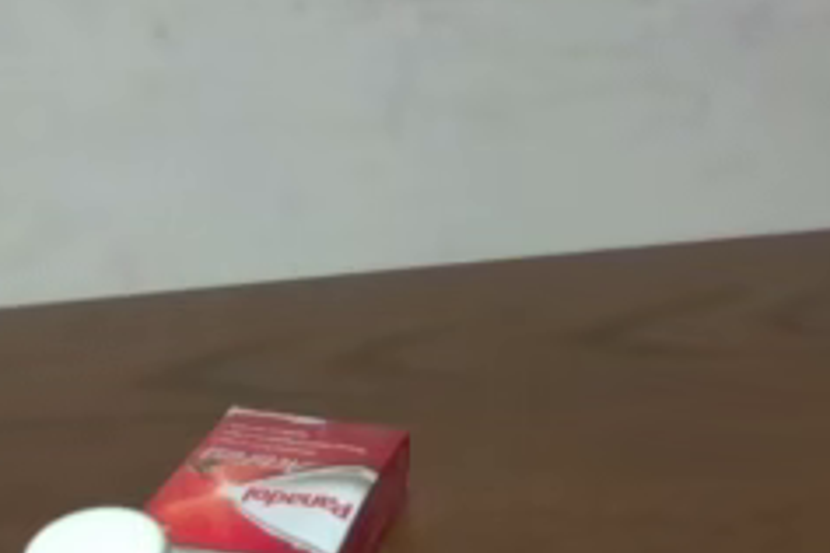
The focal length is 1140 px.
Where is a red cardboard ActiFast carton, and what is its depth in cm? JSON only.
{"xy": [278, 498], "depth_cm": 37.7}
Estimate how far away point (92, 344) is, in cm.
57.0
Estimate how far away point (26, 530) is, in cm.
43.3
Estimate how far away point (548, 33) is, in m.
0.55
